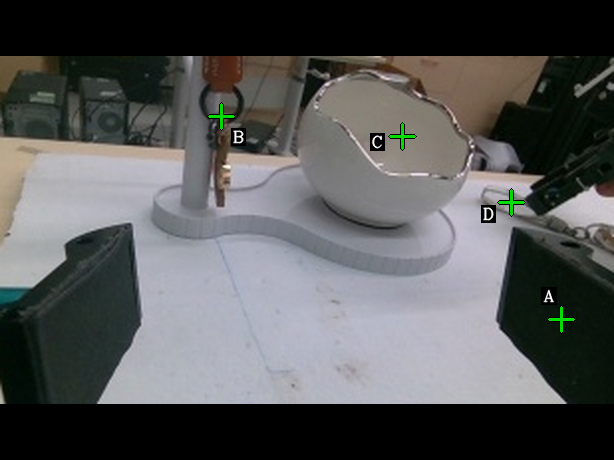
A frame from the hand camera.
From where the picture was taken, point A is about 0.081 meters away.
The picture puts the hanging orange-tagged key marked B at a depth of 0.268 meters.
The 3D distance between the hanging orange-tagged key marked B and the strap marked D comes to 0.389 meters.
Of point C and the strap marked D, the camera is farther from the strap marked D.
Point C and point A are 0.328 meters apart.
